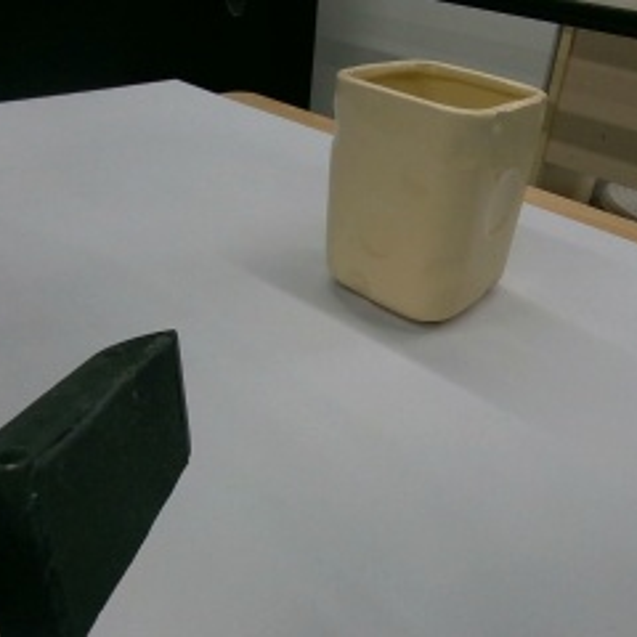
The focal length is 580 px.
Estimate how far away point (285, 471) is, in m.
0.209
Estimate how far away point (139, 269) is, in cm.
31.2
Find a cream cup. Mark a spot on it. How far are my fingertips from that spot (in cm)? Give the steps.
Where the fingertips would meet: at (437, 351), depth ≈ 11.2 cm
Cream cup: at (431, 187), depth ≈ 24.7 cm
Ahead = object depth − fingertip depth = 24.7 − 11.2 = 13.5 cm
Right of the fingertips ≈ 0.8 cm
Down from the fingertips ≈ -6.2 cm
Distance = √(ahead² + right² + down²) = √(13.5² + 0.8² + (-6.2)²) = 14.9 cm
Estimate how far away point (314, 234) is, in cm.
36.8
